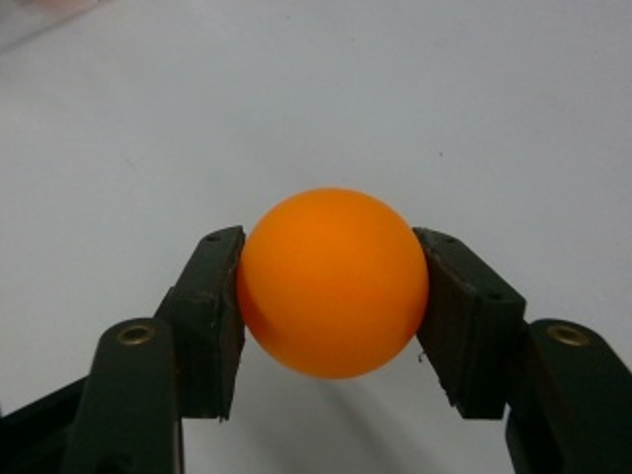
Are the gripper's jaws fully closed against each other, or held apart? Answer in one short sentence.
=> The jaws are held apart, partly open around an object.
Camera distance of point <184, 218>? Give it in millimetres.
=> Approximately 167 millimeters.
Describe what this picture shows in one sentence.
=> A black two-jaw gripper holds a smooth orange ball in front of a plain whitish-grey surface.
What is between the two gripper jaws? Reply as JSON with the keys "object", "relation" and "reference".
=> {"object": "orange ball", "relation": "between", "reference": "gripper jaws"}
